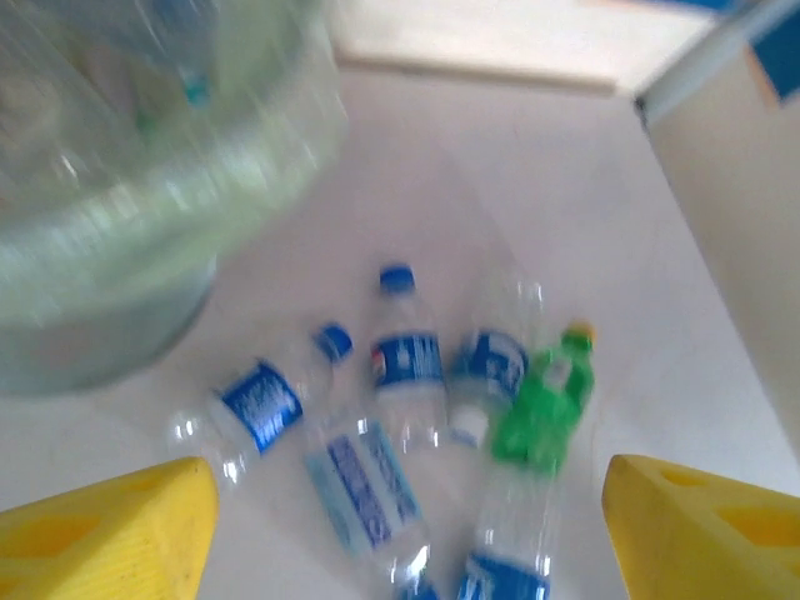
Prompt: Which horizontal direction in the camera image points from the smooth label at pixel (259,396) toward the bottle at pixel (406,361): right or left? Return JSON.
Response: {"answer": "right"}

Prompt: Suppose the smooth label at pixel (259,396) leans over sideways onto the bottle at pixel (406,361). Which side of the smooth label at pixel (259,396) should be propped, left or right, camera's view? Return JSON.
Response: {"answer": "right"}

